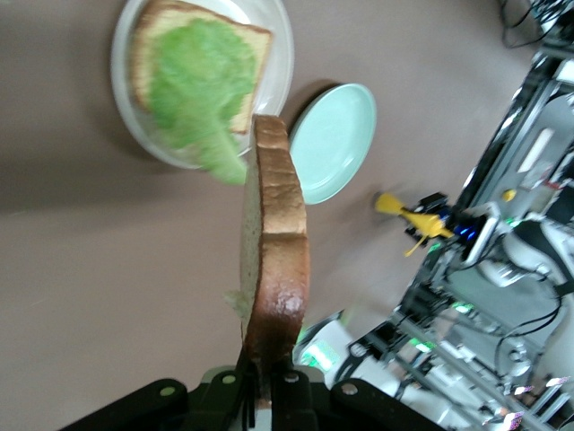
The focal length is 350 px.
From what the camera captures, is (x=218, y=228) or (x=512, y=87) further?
(x=512, y=87)

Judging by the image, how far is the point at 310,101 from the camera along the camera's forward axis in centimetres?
50.0

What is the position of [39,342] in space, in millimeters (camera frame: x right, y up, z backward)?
(-280, -138, -386)

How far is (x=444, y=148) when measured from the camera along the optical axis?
3.233ft

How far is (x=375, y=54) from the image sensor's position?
547mm

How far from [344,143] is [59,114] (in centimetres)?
42.7

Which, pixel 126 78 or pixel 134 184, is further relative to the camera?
pixel 134 184

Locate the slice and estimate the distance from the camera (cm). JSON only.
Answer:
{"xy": [273, 269], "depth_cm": 10.7}

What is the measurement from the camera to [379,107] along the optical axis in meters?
0.64

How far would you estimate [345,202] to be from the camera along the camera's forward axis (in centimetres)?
73.1

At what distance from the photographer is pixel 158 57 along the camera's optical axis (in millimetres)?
302

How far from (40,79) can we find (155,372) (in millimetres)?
466

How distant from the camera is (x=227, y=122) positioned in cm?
37.1

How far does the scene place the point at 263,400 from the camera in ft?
0.44

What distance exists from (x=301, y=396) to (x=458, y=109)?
98.7 centimetres

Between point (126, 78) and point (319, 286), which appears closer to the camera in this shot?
point (126, 78)

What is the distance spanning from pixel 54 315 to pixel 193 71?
304mm

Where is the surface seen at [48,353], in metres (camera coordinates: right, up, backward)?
(-0.281, -0.156, -0.401)
